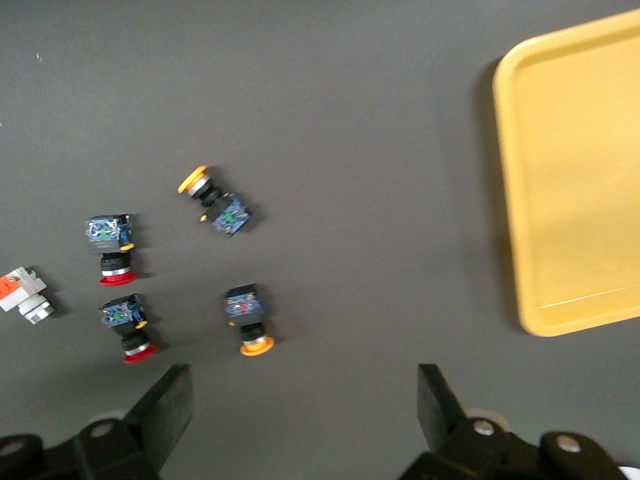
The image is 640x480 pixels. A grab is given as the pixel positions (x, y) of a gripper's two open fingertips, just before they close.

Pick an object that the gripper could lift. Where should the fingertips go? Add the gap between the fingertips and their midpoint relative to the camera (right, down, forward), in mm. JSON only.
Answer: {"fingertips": [[91, 253], [151, 246]], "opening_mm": 72, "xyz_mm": [-232, 10, 445]}

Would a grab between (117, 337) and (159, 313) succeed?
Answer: Yes

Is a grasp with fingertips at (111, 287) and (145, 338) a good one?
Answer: No

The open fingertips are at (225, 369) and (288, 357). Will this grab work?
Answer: No

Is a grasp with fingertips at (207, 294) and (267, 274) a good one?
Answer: No

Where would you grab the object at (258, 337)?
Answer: [[212, 307], [282, 321]]

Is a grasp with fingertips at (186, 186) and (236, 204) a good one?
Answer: No

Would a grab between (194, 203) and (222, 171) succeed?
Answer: Yes

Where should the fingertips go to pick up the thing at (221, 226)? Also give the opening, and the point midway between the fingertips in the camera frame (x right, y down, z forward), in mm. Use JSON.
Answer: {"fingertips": [[198, 220], [237, 182]], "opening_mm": 63, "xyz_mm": [-117, -44, 430]}

